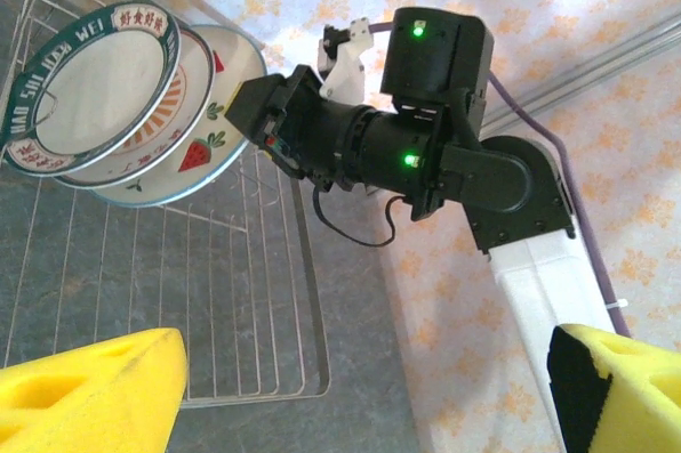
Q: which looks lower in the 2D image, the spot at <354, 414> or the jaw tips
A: The spot at <354, 414>
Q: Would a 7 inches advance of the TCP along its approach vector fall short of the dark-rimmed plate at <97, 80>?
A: Yes
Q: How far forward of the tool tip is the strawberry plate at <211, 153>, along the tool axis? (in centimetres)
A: Approx. 29.5 centimetres
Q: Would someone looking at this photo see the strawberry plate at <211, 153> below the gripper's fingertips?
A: No
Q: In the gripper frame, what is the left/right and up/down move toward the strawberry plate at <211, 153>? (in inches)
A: 5.3 inches to the left and 3.0 inches down
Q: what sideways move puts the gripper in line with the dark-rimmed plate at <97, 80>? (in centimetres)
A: 23.7 centimetres to the left
